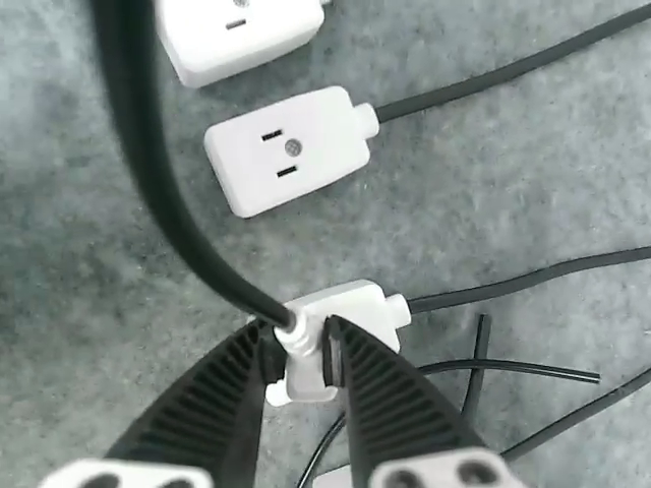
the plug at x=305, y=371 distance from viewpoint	0.123m.
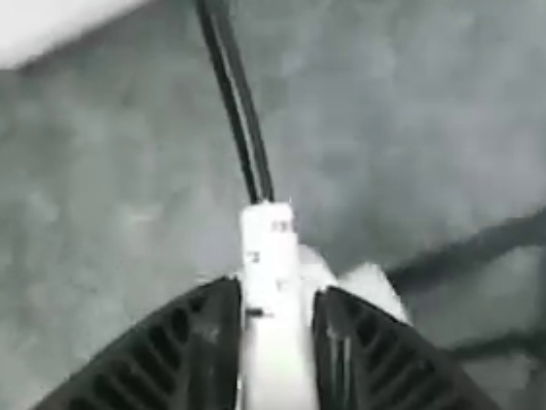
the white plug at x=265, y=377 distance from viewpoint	0.122m.
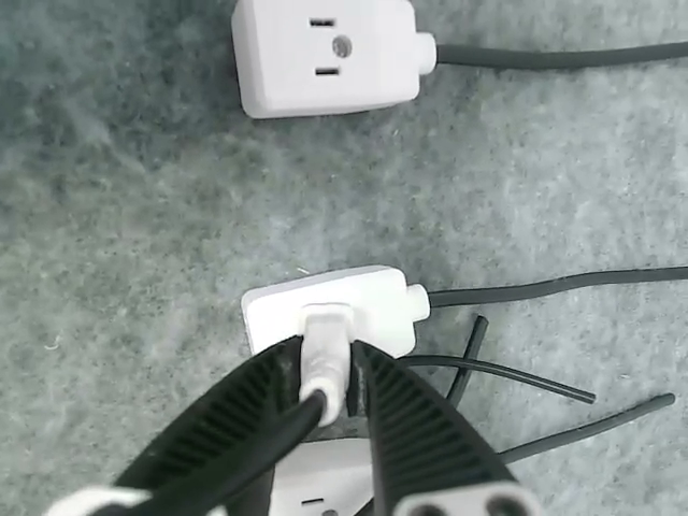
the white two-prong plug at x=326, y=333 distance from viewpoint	0.121m.
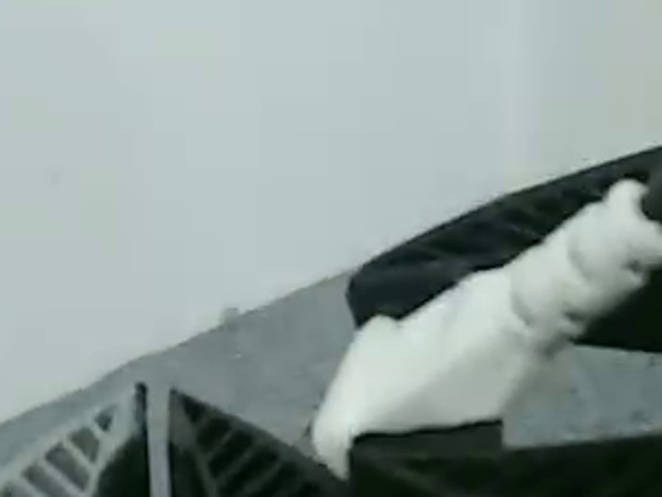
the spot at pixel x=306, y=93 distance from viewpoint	0.671m.
